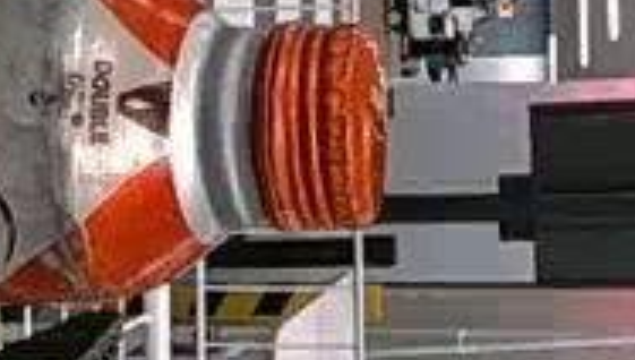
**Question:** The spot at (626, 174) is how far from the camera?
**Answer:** about 121.9 cm

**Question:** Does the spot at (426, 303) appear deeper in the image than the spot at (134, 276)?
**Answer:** yes

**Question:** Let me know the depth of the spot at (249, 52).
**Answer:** about 12.4 cm

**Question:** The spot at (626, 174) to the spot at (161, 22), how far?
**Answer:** about 123.2 cm

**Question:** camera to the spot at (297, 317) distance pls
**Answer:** about 110.5 cm

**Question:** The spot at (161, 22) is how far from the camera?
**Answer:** about 12.1 cm

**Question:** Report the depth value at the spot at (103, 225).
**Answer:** about 12.0 cm

